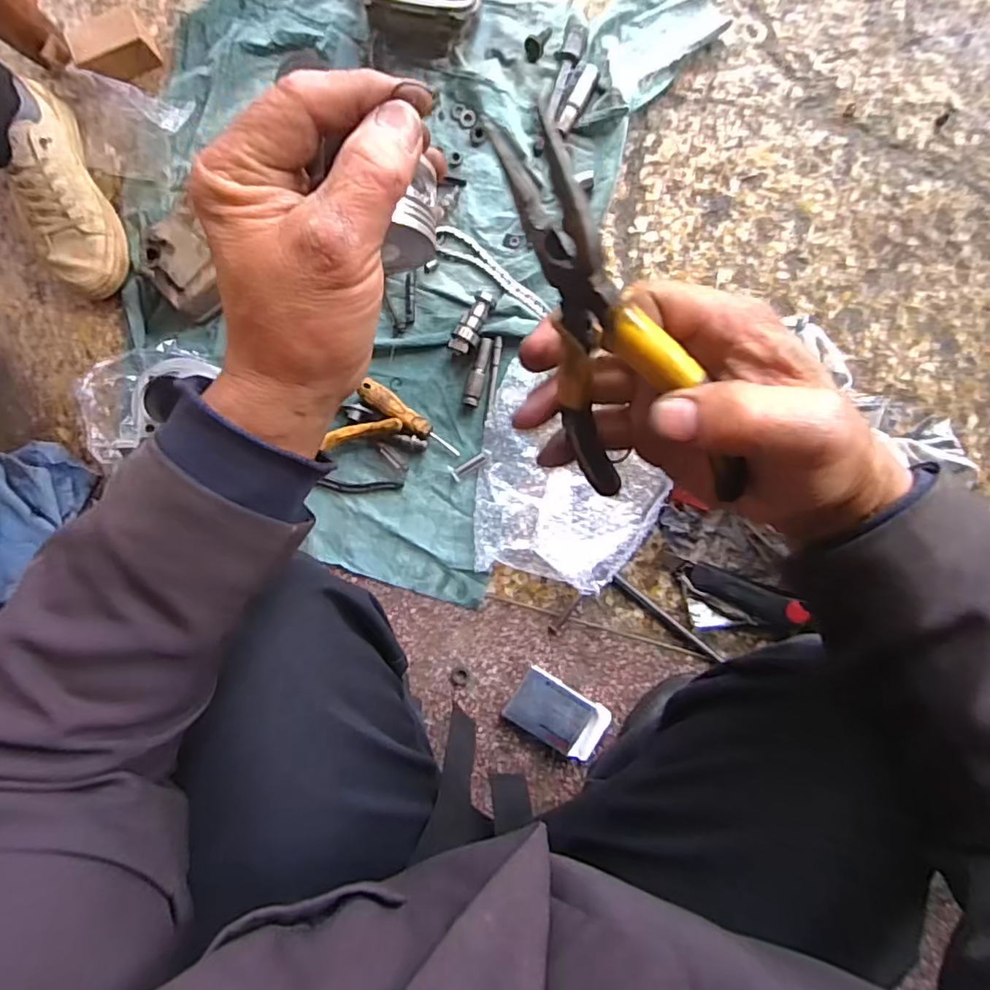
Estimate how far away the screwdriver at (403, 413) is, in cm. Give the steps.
Edge pixels: (363, 380), (458, 457)
Real size parallel to the image plane ~ 14.1 cm
Size in the image = sqrt((458 - 363)**2 + (457 - 380)**2) = 122 px
Focal length ~ 580 px
Depth = focal length * real size / size in the image = 580 * 14.1 / 122 = 67.0 cm
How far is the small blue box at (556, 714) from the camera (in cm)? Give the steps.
Edge pixels: (515, 690), (600, 741)
Real size parallel to the image plane ~ 11.4 cm
Size in the image = sqrt((600 - 515)**2 + (741 - 690)**2) = 99 px
Depth = focal length * real size / size in the image = 580 * 11.4 / 99 = 66.8 cm
